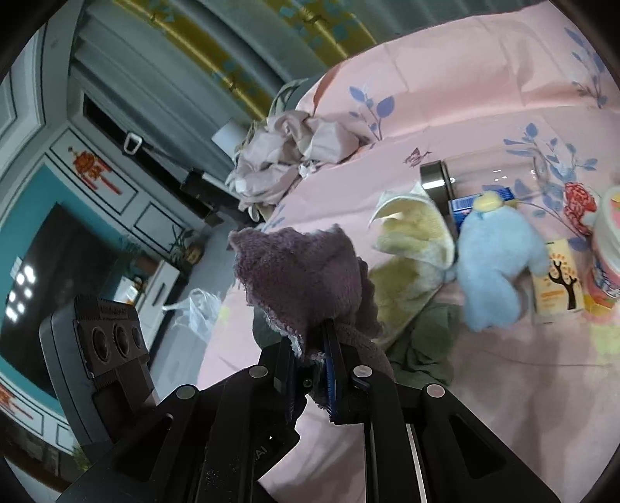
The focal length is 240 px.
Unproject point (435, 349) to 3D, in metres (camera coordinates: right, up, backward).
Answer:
(0.106, -0.071, -0.170)

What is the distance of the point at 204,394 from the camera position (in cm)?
6.9

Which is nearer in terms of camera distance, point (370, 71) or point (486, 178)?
point (486, 178)

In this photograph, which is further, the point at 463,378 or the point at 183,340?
the point at 183,340

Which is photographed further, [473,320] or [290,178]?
[290,178]

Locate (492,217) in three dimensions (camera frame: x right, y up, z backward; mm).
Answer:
(130, 33, -130)

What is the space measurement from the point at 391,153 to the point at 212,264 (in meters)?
1.80

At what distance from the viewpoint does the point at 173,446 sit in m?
0.04

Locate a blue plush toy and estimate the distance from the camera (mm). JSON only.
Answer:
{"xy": [496, 259], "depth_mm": 126}

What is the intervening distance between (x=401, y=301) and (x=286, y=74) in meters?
1.02

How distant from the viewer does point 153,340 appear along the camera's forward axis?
169.3 cm

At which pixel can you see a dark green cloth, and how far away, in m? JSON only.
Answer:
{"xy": [422, 340], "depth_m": 0.177}

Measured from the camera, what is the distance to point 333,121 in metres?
0.48

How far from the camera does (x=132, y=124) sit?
1199 mm

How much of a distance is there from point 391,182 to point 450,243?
22.0 cm

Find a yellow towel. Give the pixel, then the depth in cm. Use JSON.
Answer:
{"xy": [410, 255], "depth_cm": 18.7}

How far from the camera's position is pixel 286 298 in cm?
10.2

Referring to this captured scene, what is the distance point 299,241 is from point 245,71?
1135 millimetres

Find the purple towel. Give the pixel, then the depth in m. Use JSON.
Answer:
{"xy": [302, 278], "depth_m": 0.108}

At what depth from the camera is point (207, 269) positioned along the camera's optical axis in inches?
76.08

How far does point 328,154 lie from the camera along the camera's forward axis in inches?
20.27
